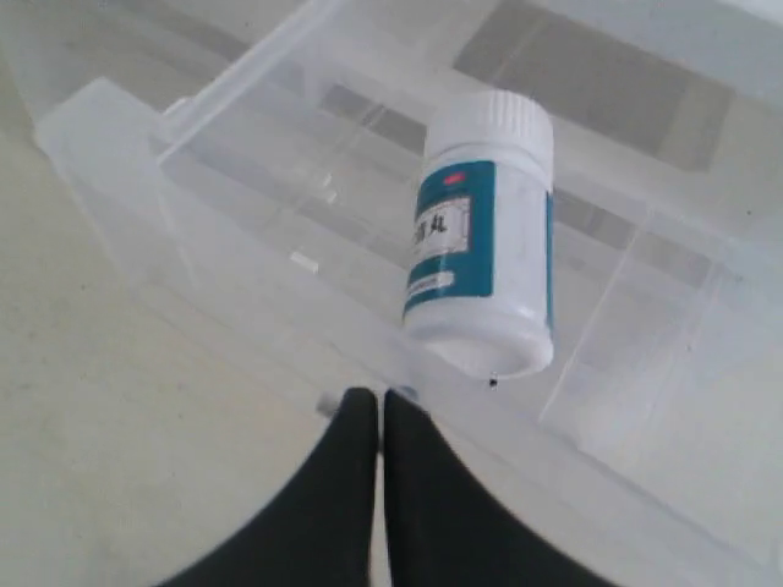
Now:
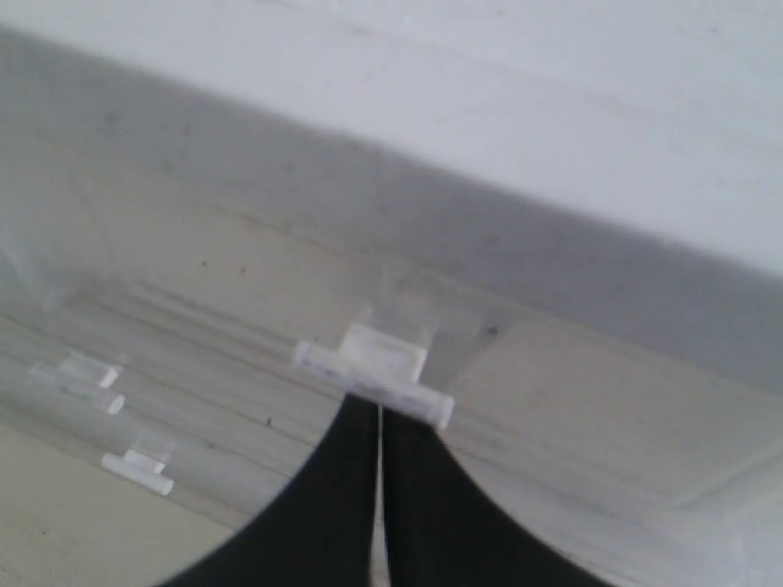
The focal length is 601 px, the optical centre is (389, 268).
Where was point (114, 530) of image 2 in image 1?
[261, 325]
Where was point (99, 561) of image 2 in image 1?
[250, 345]
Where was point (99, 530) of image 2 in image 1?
[249, 323]
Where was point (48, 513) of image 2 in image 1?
[209, 306]
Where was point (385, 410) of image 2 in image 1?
on the gripper
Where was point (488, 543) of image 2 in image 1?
on the gripper
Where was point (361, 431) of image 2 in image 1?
on the gripper
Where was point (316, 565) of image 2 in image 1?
on the gripper
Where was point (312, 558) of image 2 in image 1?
on the gripper
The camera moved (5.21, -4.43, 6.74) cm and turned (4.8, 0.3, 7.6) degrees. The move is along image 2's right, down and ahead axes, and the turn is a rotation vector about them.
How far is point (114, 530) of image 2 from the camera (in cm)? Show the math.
In image 1: (261, 325)
Lens distortion: small
Without the rotation = (261, 325) rotated by (-4.8, -0.3, -7.6) degrees = (268, 393)
Shift in x = 268 − 114 = 154 px
Pixels from centre = 268 − 389 = -121 px
Depth = (focal length × move right − pixels from centre × move ahead) / shift = (601 × 5.21 − (-121) × 6.74) / 154 = (3131.21 − (-815.54)) / 154 = 3946.75 / 154 = 25.6 cm
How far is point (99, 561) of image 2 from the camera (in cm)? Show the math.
In image 1: (250, 345)
Lens distortion: small
Without the rotation = (250, 345) rotated by (-4.8, -0.3, -7.6) degrees = (259, 415)
Shift in x = 259 − 99 = 160 px
Pixels from centre = 259 − 389 = -130 px
Depth = (focal length × move right − pixels from centre × move ahead) / shift = (601 × 5.21 − (-130) × 6.74) / 160 = (3131.21 − (-876.2)) / 160 = 4007.41 / 160 = 25.0 cm
